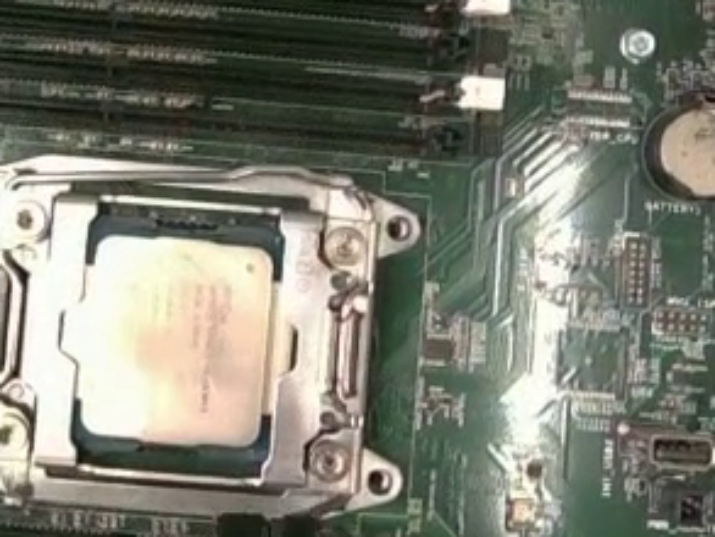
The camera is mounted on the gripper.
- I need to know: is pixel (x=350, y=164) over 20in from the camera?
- No.
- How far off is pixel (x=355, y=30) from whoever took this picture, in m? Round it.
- 0.22m.
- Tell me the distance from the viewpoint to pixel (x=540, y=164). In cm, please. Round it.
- 23cm.
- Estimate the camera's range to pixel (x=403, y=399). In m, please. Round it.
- 0.22m.
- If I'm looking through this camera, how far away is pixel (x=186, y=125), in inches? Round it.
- 8in.
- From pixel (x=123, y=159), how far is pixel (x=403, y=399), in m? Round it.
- 0.08m.
